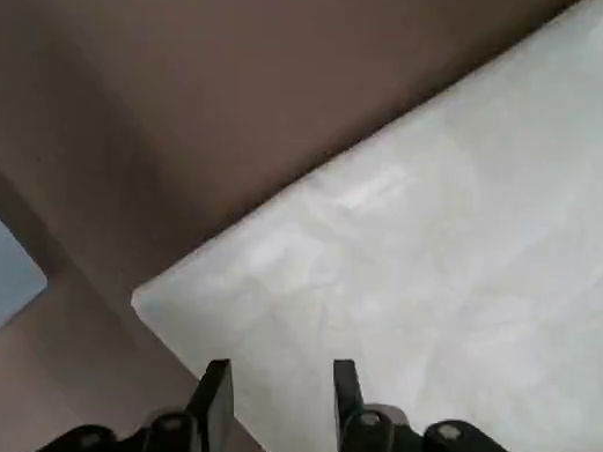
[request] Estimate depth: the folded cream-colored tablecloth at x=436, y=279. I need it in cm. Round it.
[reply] I'd say 27 centimeters.
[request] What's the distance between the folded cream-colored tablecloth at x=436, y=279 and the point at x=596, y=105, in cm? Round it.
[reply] I'd say 12 centimeters.
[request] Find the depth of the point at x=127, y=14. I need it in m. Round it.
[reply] Roughly 0.29 meters from the viewpoint.
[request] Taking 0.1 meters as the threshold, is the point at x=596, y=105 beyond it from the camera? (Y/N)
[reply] Y
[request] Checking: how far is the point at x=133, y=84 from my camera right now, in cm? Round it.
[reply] The depth is 31 centimeters.
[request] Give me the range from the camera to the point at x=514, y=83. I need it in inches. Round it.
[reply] I'd say 9 inches.
